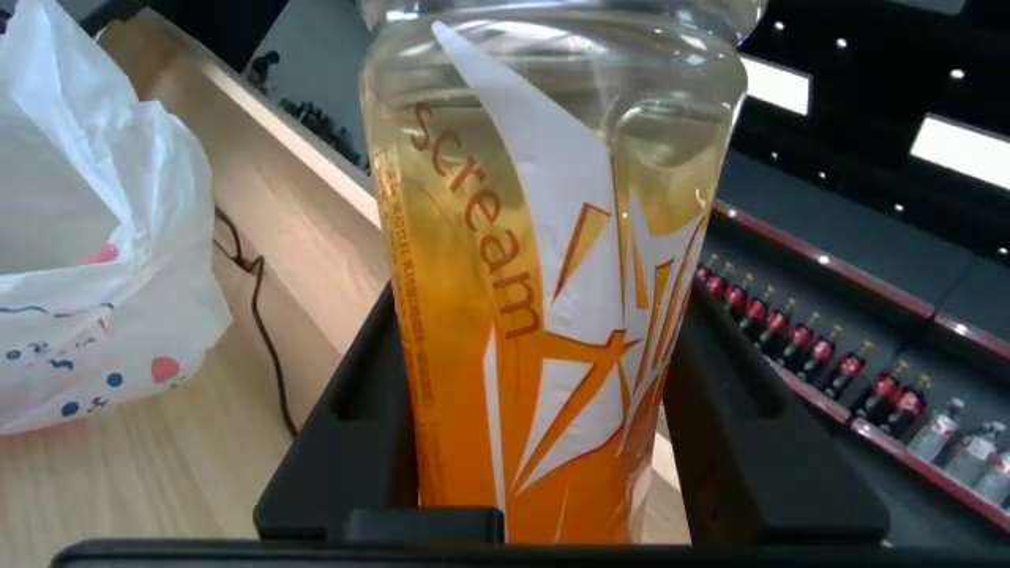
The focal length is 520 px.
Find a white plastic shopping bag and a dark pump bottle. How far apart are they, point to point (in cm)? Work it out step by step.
White plastic shopping bag: pixel (114, 310), depth ≈ 24.5 cm
Dark pump bottle: pixel (826, 346), depth ≈ 152.9 cm
Offset in the image plane ≈ 115.9 cm
Depth offset = 152.9 - 24.5 = 128.4 cm
Distance = √(offset in the image plane² + depth offset²) = √(115.9² + 128.4²) = 173.0 cm
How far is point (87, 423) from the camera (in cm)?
25.6
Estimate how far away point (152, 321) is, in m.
0.273
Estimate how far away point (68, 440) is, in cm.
23.9
